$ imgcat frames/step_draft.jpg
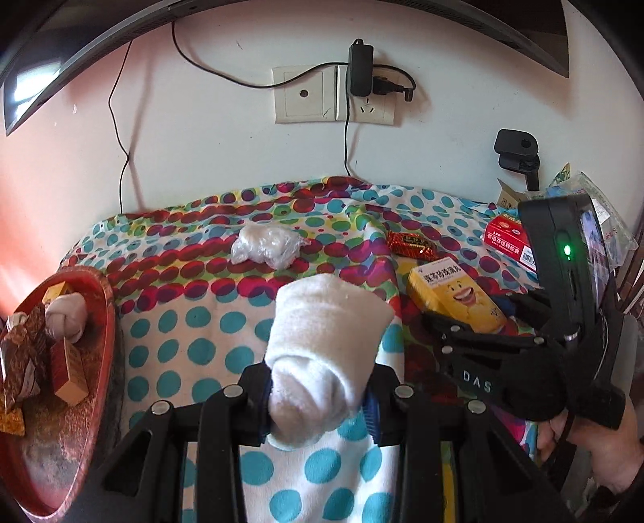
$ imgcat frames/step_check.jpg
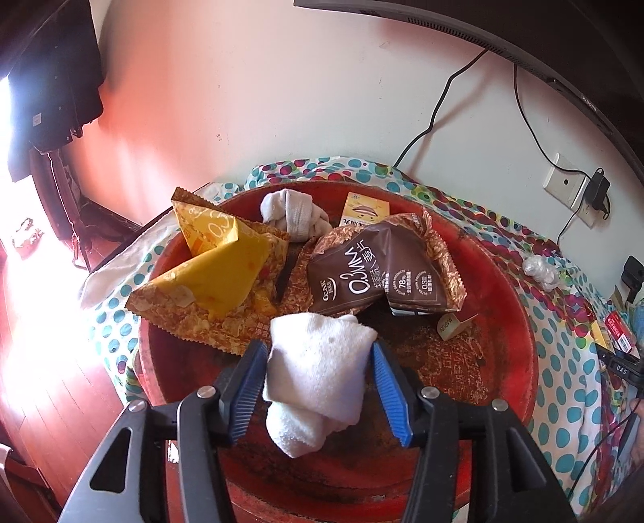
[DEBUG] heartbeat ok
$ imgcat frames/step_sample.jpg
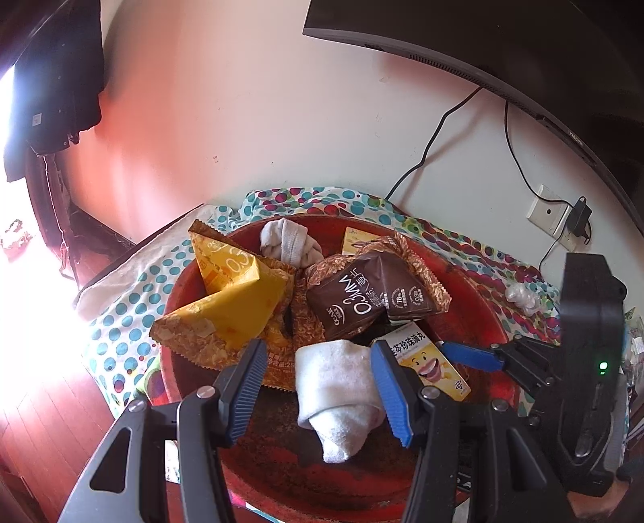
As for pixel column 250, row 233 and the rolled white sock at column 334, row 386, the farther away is pixel column 250, row 233.
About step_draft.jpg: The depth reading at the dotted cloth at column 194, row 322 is 19.9 cm.
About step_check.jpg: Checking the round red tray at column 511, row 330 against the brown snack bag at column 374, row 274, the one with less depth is the brown snack bag.
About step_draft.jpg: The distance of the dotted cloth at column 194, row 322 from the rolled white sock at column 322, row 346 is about 15.9 cm.
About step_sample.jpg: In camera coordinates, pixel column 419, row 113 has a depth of 35.1 cm.
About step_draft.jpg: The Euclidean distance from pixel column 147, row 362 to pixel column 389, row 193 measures 37.2 cm.
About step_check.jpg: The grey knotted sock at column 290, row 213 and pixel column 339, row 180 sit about 19.0 cm from each other.
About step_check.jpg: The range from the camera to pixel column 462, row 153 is 35.2 cm.
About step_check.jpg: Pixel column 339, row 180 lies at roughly 37.3 cm from the camera.
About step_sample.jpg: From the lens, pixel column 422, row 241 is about 40.0 cm away.
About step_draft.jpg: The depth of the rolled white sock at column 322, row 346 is 8.7 cm.
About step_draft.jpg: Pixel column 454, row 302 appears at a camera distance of 17.7 cm.
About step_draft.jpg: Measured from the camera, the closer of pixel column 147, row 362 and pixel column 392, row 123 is pixel column 147, row 362.
